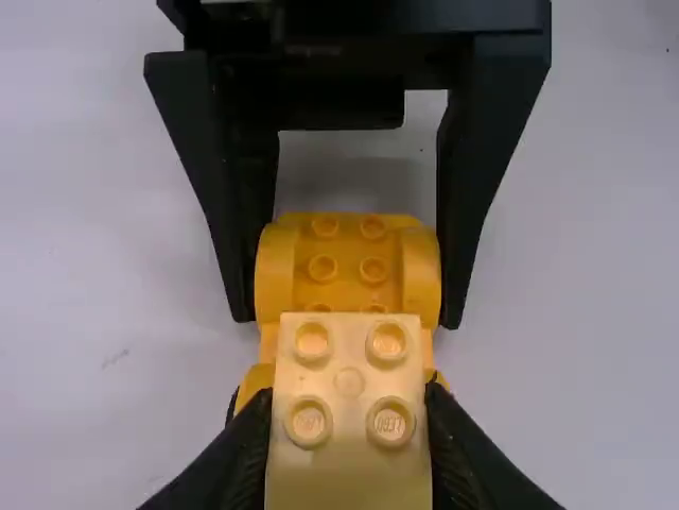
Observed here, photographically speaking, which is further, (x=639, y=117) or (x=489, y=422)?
(x=639, y=117)

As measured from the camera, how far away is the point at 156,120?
190 mm

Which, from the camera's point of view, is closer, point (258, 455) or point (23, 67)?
point (258, 455)

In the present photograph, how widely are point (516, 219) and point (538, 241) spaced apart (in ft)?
0.042

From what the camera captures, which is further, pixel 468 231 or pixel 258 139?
pixel 258 139

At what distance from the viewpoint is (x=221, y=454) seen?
0.207 ft

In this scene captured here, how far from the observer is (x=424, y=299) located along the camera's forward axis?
0.400 ft

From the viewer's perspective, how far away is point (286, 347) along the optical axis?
93 mm

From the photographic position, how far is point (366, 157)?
0.605 feet

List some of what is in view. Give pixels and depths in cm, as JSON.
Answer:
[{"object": "pale block", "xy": [350, 468], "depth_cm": 8.1}]

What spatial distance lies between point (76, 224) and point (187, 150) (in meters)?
0.081

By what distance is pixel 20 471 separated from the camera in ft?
0.393

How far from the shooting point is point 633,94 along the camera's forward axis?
0.213 m

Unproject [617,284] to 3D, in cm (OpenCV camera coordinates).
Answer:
(10.4, 1.0, 15.8)

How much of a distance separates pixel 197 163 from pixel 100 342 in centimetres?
7.4

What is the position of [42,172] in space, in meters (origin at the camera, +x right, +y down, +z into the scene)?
(-0.129, -0.037, 0.173)

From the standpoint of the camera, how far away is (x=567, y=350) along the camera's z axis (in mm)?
145

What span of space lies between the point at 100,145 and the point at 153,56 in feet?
0.321
